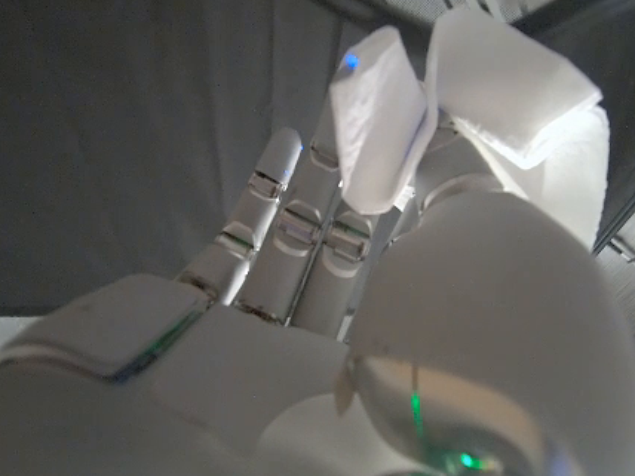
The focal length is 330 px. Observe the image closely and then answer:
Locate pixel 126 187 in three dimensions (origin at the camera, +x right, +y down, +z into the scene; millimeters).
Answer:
(-323, -78, 584)

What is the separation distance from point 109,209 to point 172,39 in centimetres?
30.9

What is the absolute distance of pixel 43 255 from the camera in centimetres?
67.0

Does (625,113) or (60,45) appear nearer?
(60,45)

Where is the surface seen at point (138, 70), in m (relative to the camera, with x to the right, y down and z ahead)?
(-0.243, -0.211, 0.474)

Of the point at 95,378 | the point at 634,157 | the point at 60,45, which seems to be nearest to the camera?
the point at 95,378

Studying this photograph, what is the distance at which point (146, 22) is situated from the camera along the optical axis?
44.2 centimetres

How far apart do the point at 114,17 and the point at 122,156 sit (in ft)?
0.61

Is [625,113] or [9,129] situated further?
[625,113]

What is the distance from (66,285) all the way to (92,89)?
1.419 feet

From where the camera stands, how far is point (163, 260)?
0.69m

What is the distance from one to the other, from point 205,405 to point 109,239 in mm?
705

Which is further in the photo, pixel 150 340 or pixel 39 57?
pixel 39 57

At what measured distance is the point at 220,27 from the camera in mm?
451

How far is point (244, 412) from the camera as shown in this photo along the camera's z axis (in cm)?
5.6

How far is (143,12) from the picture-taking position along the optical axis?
1.428ft

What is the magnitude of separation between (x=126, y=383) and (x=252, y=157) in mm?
535

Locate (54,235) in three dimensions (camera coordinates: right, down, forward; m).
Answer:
(-0.486, -0.003, 0.639)

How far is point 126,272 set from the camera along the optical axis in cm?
71.2

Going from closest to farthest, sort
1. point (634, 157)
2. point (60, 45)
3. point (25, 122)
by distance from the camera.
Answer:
point (60, 45) → point (25, 122) → point (634, 157)

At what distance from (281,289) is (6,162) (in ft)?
2.15

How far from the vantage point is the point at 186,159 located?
22.05 inches

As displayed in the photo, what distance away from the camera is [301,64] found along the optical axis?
0.48 metres
